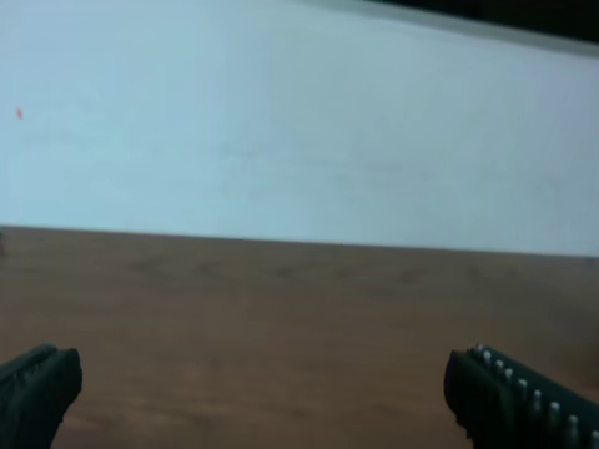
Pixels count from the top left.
Question: please estimate depth for the spot at pixel column 533, row 277
Answer: The spot at pixel column 533, row 277 sits about 73 centimeters away.

Question: When you look at this photo, can you tell me which of the two, the spot at pixel column 538, row 247 or the spot at pixel column 290, row 217, is positioned farther away from the camera that took it?
Answer: The spot at pixel column 538, row 247 is the more distant one.

Question: The spot at pixel column 538, row 247 from the spot at pixel column 533, row 277, distance?
Answer: About 12 centimeters.

Question: How much is the distance from the spot at pixel column 499, row 140 to the spot at pixel column 290, row 217?
Answer: About 38 centimeters apart.

Question: distance camera the spot at pixel column 242, row 49
Answer: That's 55 centimeters.

Question: Now find how far the spot at pixel column 342, row 111 is from the spot at pixel column 423, row 50.
Answer: About 15 centimeters.

